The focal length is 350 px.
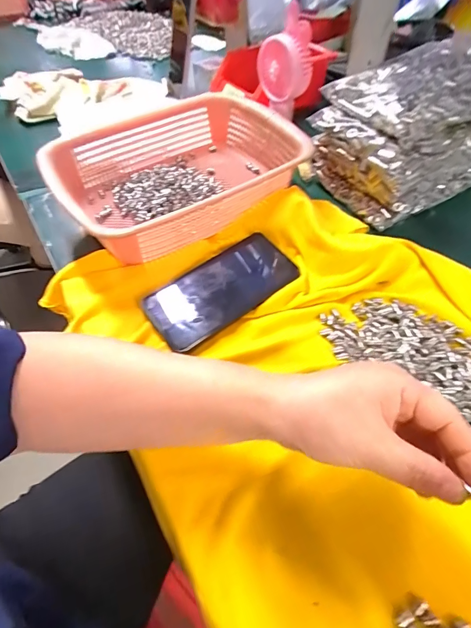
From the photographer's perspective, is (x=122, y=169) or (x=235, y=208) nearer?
(x=235, y=208)

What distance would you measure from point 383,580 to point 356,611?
0.089 feet

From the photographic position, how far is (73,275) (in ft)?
1.278

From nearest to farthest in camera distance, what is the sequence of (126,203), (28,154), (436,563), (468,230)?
(436,563) < (126,203) < (468,230) < (28,154)

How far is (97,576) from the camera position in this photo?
1.213 feet

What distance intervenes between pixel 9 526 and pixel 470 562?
1.434 ft

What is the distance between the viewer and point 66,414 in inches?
9.33

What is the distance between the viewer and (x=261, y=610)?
230mm

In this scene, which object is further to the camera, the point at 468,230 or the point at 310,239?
the point at 468,230

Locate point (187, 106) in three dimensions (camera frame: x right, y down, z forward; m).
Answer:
(-0.067, -0.287, 0.485)

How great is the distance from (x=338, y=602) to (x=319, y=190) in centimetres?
47.5

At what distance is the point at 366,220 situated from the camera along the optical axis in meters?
0.443

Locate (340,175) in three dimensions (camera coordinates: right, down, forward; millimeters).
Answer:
(141, -185, 469)

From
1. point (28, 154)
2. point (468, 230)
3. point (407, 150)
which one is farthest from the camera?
point (28, 154)

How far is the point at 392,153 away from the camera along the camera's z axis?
37.6 centimetres

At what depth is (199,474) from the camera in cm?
27.2

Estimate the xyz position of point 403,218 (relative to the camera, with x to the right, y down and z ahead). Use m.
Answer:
(0.219, -0.125, 0.456)

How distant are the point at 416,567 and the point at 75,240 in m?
0.464

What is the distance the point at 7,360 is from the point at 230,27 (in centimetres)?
63.0

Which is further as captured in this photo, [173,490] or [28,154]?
[28,154]

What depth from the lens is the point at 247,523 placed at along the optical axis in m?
0.254

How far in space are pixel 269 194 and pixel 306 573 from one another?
1.201ft

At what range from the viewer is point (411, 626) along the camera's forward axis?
0.220 m
